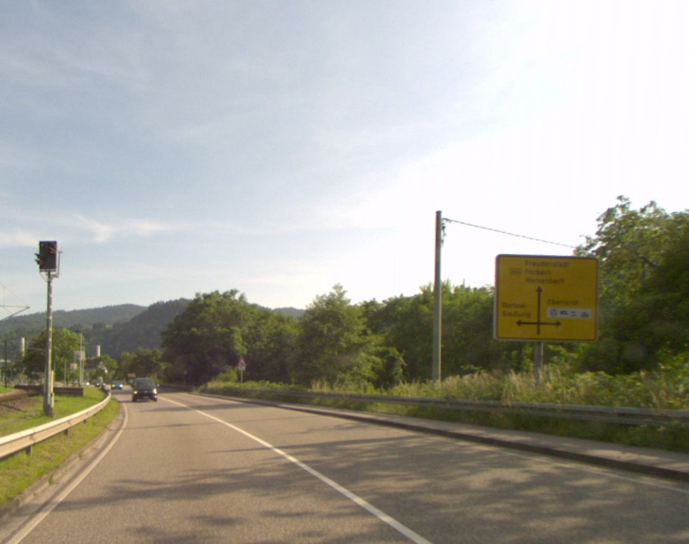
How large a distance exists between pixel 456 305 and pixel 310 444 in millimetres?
48638

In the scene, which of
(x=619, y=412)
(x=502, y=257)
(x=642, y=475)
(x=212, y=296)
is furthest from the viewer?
(x=212, y=296)

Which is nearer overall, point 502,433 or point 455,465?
point 455,465

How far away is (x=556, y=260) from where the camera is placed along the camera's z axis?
16585 mm

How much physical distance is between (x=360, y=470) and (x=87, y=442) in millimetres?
7827

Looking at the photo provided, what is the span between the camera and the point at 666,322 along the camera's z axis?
65.8ft

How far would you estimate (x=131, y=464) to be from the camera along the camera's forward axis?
10157 millimetres

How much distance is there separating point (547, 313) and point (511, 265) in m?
1.55

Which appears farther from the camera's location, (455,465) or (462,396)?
(462,396)

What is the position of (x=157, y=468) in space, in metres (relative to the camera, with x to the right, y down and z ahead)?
(-3.60, 3.74, 9.76)

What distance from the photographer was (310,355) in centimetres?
3411

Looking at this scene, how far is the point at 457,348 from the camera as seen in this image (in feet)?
187

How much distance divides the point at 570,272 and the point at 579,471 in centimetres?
846

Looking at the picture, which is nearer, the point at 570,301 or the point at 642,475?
the point at 642,475

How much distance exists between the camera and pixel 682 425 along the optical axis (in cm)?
1019

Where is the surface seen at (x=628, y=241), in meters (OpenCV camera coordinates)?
(9.58, -0.74, 23.46)

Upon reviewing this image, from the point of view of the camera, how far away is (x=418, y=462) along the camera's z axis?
9.82 meters

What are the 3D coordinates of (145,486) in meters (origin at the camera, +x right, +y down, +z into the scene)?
(-3.18, 3.41, 8.02)

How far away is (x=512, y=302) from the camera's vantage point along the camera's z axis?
16015 millimetres

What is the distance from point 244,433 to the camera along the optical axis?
604 inches

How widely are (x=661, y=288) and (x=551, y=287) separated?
669 centimetres

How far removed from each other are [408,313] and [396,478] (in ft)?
199

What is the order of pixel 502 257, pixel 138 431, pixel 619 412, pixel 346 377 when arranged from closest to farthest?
pixel 619 412, pixel 502 257, pixel 138 431, pixel 346 377
